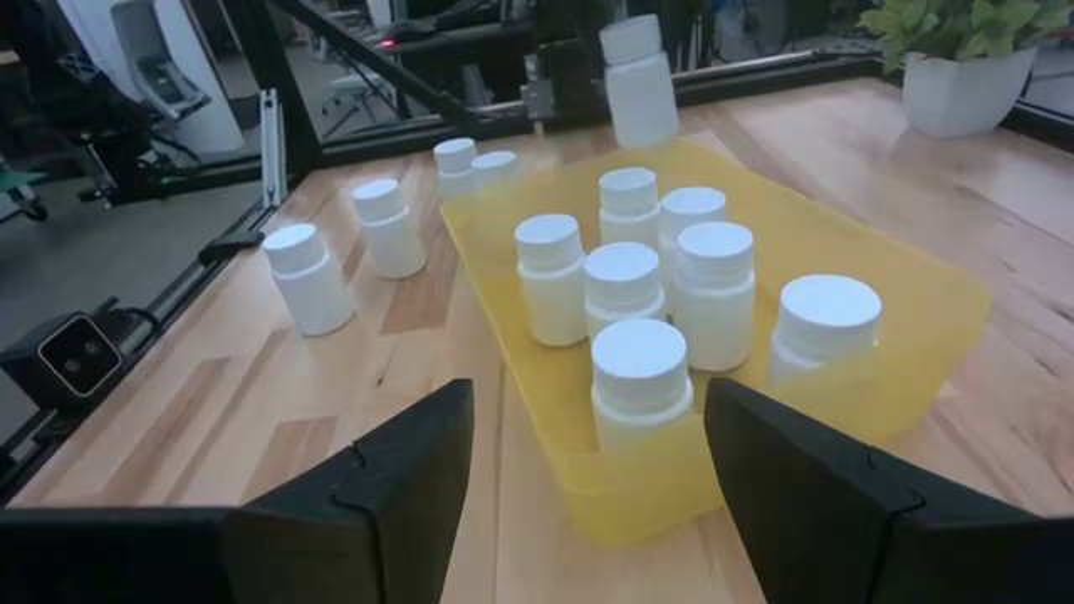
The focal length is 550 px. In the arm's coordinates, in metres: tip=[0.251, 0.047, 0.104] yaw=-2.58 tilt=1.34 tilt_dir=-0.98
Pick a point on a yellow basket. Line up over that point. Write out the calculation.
Yellow basket: at (640, 489)
Where the gripper would land: below the picture
Gap right in the picture ≈ 0.013 m
Gap up in the picture ≈ 0.046 m
Picture right, in the arm's axes = (cos(yaw), sin(yaw)) = (cos(-2.58), sin(-2.58)) = (-0.846, -0.533)
Picture up, in the arm's axes = (-sin(yaw), cos(yaw)) = (0.533, -0.846)
Move = gap right * picture right + gap up * picture up = 0.013 * (-0.846, -0.533) + 0.046 * (0.533, -0.846) = (0.014, -0.046) m
New position = tip + move = (0.251, 0.047) + (0.014, -0.046) = (0.265, 0.001) m
Length of the move = sqrt(0.014^2 + (-0.046)^2) = 0.048 m
Already lined up (within 0.02 m)? 0.048 >= 0.02, so no
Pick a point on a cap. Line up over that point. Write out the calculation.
Cap: at (546, 234)
Where the gripper would land: below the picture
Gap right in the picture ≈ -0.015 m
Gap up in the picture ≈ 0.188 m
Picture right, in the arm's axes = (cos(yaw), sin(yaw)) = (cos(-2.58), sin(-2.58)) = (-0.846, -0.533)
Picture up, in the arm's axes = (-sin(yaw), cos(yaw)) = (0.533, -0.846)
Move = gap right * picture right + gap up * picture up = -0.015 * (-0.846, -0.533) + 0.188 * (0.533, -0.846) = (0.113, -0.151) m
New position = tip + move = (0.251, 0.047) + (0.113, -0.151) = (0.364, -0.104) m
Length of the move = sqrt(0.113^2 + (-0.151)^2) = 0.189 m
Already lined up (within 0.02 m)? 0.189 >= 0.02, so no
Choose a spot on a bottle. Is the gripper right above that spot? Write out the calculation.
Bottle: at (714, 265)
Where the gripper would land: below the picture
Gap right in the picture ≈ 0.062 m
Gap up in the picture ≈ 0.140 m
Picture right, in the arm's axes = (cos(yaw), sin(yaw)) = (cos(-2.58), sin(-2.58)) = (-0.846, -0.533)
Picture up, in the arm's axes = (-sin(yaw), cos(yaw)) = (0.533, -0.846)
Move = gap right * picture right + gap up * picture up = 0.062 * (-0.846, -0.533) + 0.140 * (0.533, -0.846) = (0.022, -0.151) m
New position = tip + move = (0.251, 0.047) + (0.022, -0.151) = (0.273, -0.104) m
Length of the move = sqrt(0.022^2 + (-0.151)^2) = 0.153 m
Lined up (within 0.02 m)? 0.153 >= 0.02, so no
